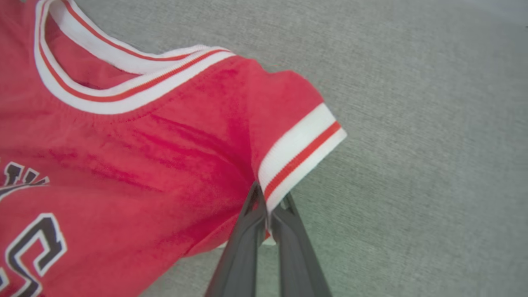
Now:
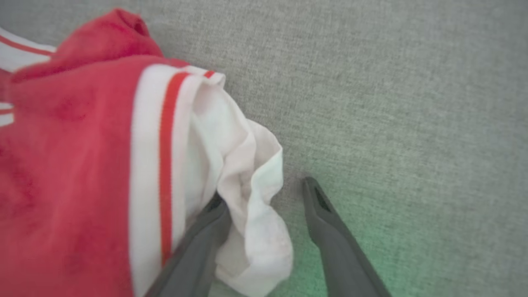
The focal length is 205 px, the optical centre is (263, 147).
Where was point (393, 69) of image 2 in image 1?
[417, 119]
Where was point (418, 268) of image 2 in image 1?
[421, 260]
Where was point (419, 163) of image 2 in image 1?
[428, 186]
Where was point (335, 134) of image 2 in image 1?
[374, 158]
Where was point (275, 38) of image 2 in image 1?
[338, 83]
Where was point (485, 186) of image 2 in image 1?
[470, 208]
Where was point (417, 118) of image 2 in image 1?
[429, 155]
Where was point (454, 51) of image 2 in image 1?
[458, 112]
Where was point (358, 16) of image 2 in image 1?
[396, 77]
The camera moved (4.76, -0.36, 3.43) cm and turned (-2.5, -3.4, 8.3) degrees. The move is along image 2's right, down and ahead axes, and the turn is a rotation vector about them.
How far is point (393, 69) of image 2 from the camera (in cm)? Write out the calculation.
Match in image 1: (417, 119)
Lens distortion: small
Without the rotation = (417, 119) rotated by (2.5, 3.4, -8.3) degrees = (432, 84)
Shift in x = 432 − 393 = 39 px
Pixels from centre = 432 − 263 = 169 px
Depth = (focal length × move right − pixels from centre × move ahead) / shift = (205 × 4.76 − 169 × 3.43) / 39 = (975.8 − 579.67) / 39 = 396.13 / 39 = 10.2 cm
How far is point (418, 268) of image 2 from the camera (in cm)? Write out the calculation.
Match in image 1: (421, 260)
Lens distortion: too large to triangulate
Estimated depth ≈ 8.9 cm
